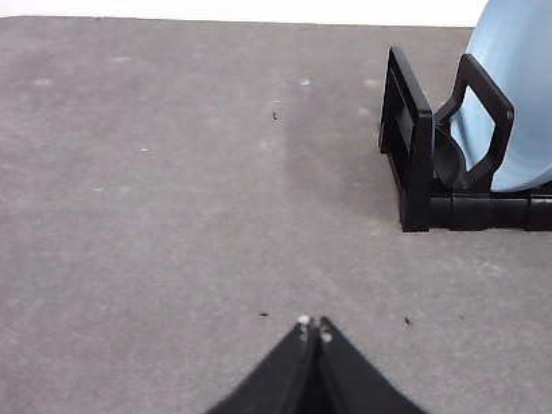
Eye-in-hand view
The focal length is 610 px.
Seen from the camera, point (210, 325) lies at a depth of 301 millimeters.
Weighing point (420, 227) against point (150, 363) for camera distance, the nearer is point (150, 363).
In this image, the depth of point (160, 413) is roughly 259 millimeters.
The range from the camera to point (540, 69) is 396 millimeters.
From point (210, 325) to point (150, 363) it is 34 millimeters.
